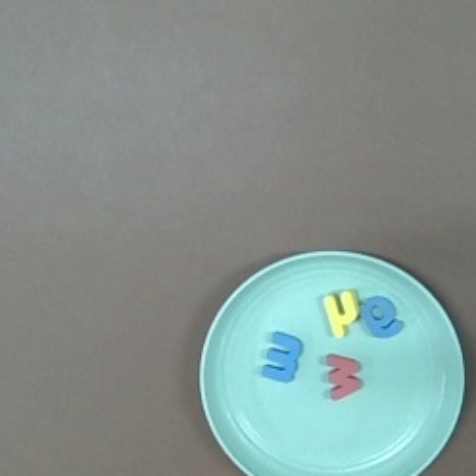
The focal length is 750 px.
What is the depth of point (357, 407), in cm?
58.4
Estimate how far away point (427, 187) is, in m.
0.554
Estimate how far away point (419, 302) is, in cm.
55.9
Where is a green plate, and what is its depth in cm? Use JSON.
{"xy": [329, 430], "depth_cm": 58.9}
